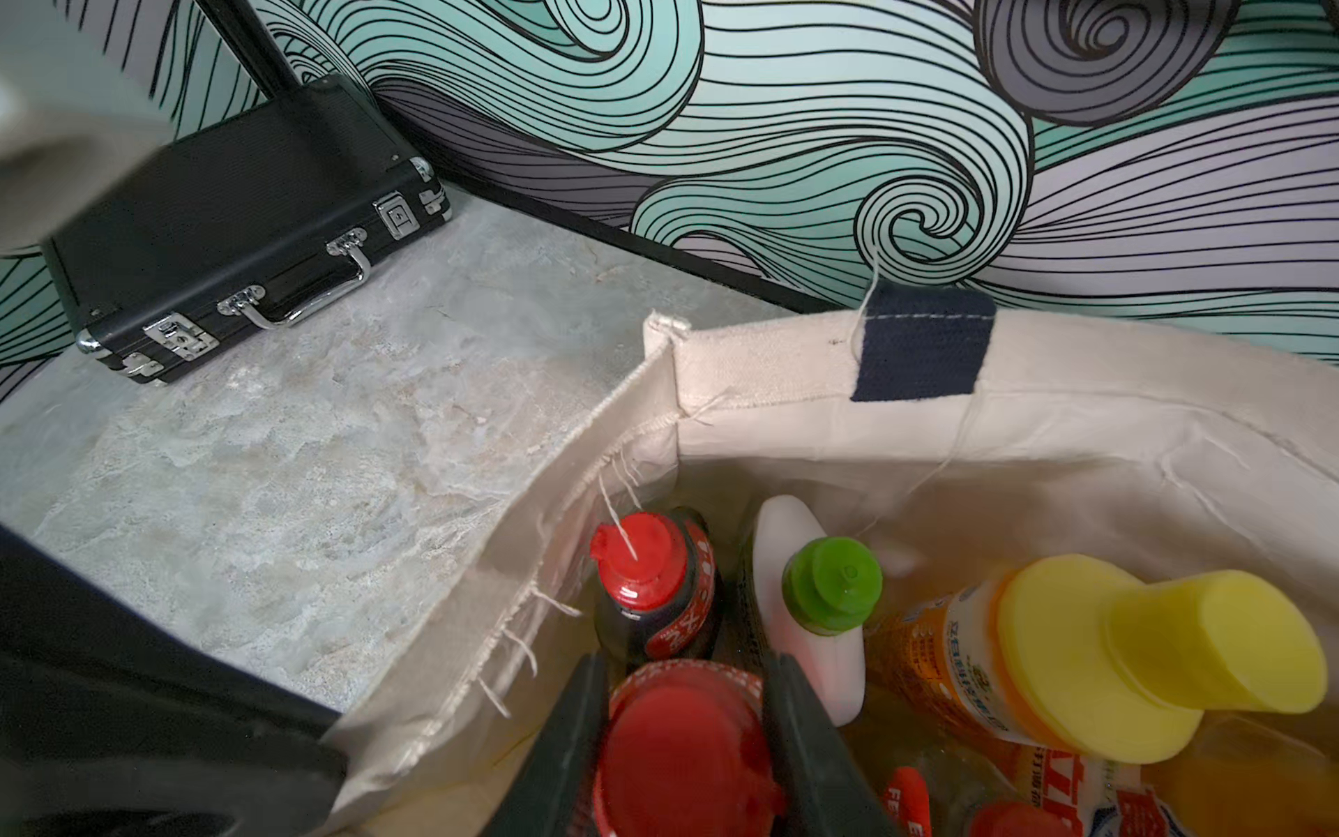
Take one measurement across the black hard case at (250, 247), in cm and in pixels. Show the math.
True size: about 21.0 cm
Edges: (193, 134), (290, 325)
Size in pixels = sqrt((290 - 193)^2 + (325 - 134)^2) = 214 px
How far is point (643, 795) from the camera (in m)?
0.07
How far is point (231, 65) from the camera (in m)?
0.52
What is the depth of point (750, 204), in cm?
43.9
